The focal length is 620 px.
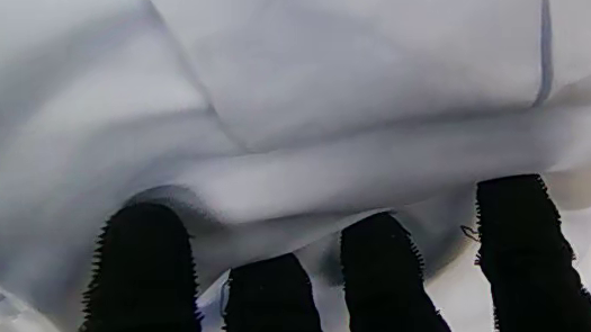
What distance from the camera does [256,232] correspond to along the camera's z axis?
0.125 m

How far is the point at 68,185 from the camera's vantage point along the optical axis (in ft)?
0.376

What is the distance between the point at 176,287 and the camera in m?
0.114

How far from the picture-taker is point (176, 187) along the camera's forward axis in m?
0.120

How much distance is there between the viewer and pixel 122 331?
4.22 inches

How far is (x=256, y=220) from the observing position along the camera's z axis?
0.408ft

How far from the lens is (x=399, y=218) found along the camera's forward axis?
0.133 metres

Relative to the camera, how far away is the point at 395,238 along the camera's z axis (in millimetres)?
128
